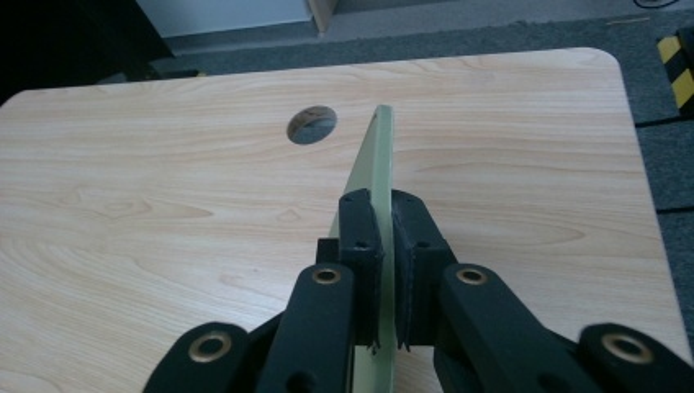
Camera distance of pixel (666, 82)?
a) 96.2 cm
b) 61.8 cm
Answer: a) 96.2 cm
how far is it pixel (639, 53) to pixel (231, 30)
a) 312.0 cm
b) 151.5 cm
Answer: b) 151.5 cm
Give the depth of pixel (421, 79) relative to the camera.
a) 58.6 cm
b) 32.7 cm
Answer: b) 32.7 cm
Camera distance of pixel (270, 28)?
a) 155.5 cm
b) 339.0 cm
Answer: a) 155.5 cm
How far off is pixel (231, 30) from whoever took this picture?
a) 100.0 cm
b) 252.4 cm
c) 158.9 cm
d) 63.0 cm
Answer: c) 158.9 cm
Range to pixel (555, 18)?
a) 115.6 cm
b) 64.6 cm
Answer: a) 115.6 cm
